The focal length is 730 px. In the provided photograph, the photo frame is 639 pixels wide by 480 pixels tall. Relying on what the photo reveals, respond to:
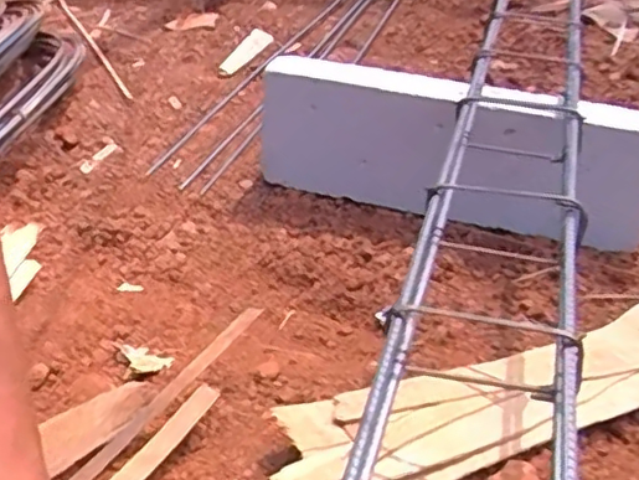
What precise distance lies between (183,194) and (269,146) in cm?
16.0

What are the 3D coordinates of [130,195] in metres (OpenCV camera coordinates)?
(-0.303, -0.072, 1.178)

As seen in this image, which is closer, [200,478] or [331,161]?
[200,478]

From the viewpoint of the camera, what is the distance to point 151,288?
966 millimetres

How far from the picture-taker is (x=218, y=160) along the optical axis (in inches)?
49.76

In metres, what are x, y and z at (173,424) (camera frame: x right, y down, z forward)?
(-0.133, 0.168, 0.669)

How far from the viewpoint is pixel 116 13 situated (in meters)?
1.81

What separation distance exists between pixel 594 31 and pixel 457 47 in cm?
36.4

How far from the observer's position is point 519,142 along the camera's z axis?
1.06m

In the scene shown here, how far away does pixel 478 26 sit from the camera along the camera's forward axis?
172.3cm

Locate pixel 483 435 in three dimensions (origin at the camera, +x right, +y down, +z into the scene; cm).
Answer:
(15.0, 17.9, 67.2)

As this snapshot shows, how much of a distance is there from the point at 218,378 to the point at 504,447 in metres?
0.28

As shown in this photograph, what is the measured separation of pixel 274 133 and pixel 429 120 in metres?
0.27

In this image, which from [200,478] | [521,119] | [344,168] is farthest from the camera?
[344,168]

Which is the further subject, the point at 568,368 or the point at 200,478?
the point at 200,478

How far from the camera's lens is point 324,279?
1.01 m

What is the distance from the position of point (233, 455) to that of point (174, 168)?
0.68 m

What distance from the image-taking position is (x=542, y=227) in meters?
1.02

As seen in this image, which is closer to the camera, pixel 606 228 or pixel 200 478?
pixel 200 478

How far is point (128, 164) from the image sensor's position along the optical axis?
1238 millimetres

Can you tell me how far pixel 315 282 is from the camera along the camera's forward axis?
3.313 feet

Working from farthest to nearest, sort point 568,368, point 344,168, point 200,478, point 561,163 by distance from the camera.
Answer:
point 344,168
point 561,163
point 200,478
point 568,368

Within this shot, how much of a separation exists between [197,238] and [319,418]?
1.698 ft
